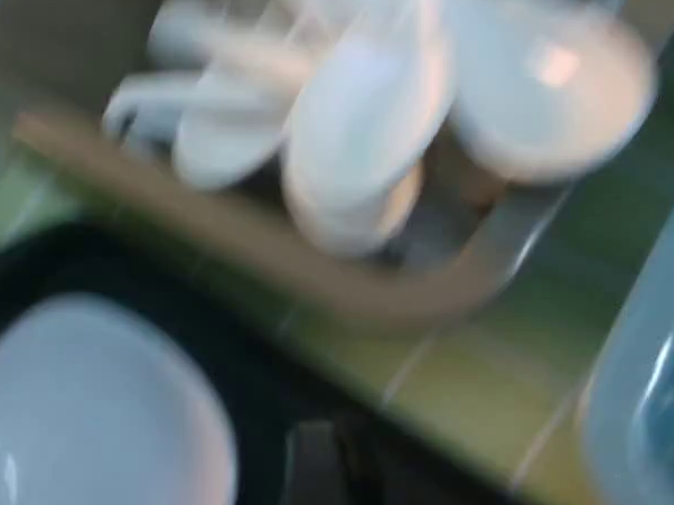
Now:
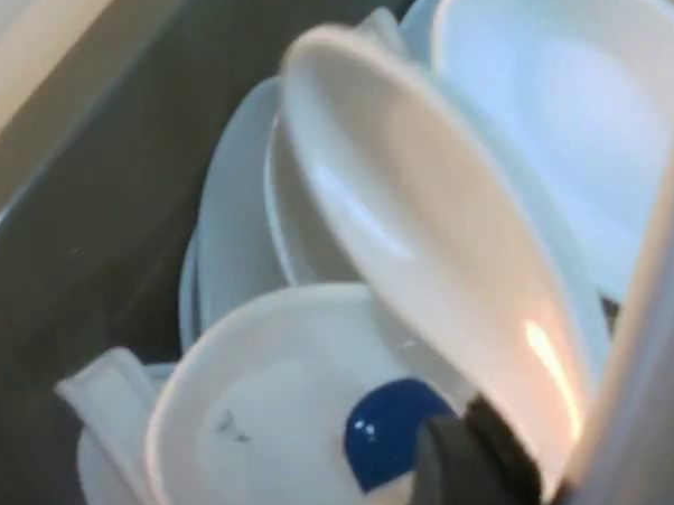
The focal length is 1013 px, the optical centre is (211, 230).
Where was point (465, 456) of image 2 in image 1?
on the gripper
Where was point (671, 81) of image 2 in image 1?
out of view
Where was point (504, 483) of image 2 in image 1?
on the gripper
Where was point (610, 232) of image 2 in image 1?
out of view
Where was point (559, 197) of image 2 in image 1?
out of view
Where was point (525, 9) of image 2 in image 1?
out of view
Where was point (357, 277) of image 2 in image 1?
out of view
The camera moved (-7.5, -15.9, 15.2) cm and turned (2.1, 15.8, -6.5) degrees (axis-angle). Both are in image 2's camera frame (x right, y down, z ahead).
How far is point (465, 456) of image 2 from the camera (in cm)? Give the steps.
Match in image 1: it moves with the camera, so can't triangulate
Depth by eye ≈ 9.9 cm
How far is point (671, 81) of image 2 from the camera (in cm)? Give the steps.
Match in image 1: out of view, so can't triangulate
Depth by eye ≈ 17.6 cm
